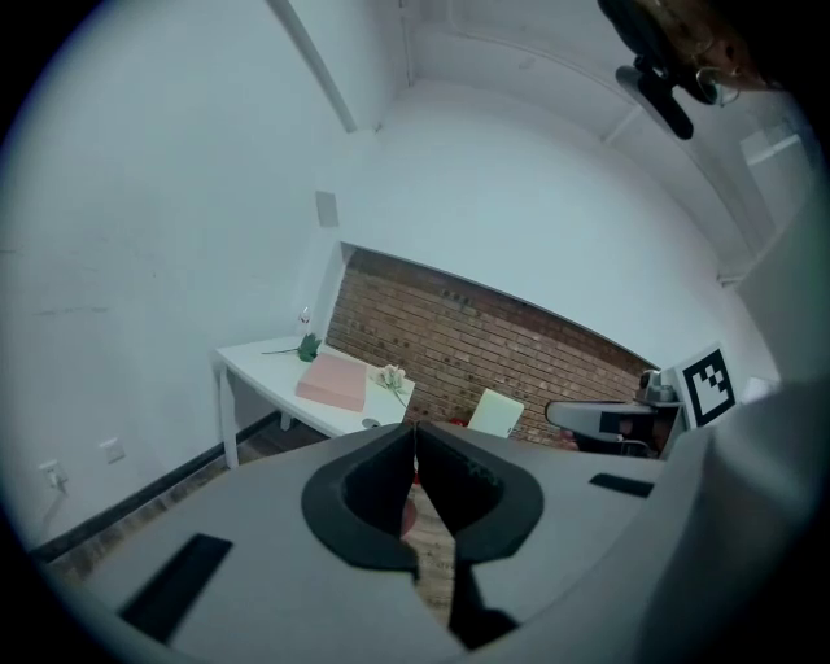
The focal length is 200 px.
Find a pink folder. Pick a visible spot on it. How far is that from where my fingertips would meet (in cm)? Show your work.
Where the fingertips would meet: at (428, 419), depth ~ 11.0 cm
Pink folder: at (333, 380), depth ~ 70.6 cm
Ahead = object depth - fingertip depth = 70.6 - 11.0 = 59.6 cm
Right of the fingertips ~ -31.7 cm
Down from the fingertips ~ 14.3 cm
Total distance = sqrt(ahead**2 + right**2 + down**2) = sqrt(59.6**2 + (-31.7)**2 + 14.3**2) = 69.0 cm
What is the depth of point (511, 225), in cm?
104.6
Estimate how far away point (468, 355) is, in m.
1.29
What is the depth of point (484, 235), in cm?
107.2
